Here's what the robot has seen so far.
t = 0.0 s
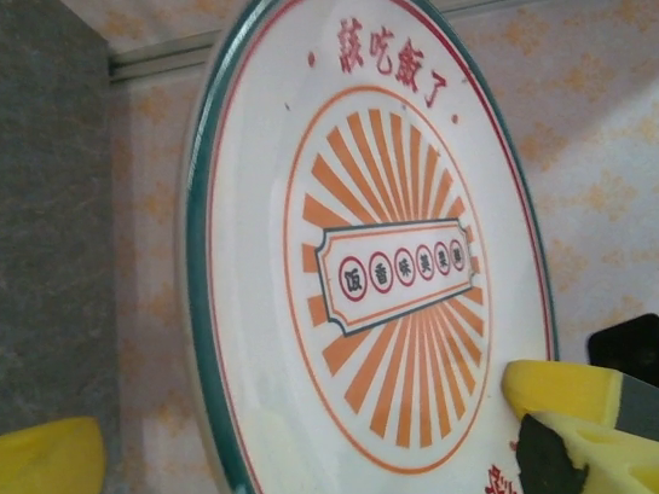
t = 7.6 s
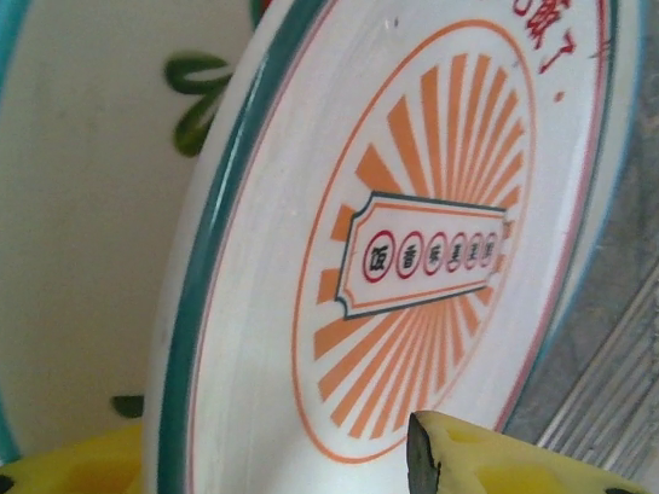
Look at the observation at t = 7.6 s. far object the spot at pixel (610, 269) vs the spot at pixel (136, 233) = the spot at pixel (610, 269)
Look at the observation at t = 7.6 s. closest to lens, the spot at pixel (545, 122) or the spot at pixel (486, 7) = the spot at pixel (486, 7)
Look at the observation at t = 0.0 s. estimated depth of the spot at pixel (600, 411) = 16 cm
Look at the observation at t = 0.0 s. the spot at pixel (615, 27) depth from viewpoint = 57 cm
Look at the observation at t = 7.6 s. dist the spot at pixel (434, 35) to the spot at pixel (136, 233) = 7 cm
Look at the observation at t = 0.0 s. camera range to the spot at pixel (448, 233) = 17 cm
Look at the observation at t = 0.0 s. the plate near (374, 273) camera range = 13 cm
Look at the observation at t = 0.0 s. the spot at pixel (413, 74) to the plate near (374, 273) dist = 7 cm
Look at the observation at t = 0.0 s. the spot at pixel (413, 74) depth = 15 cm
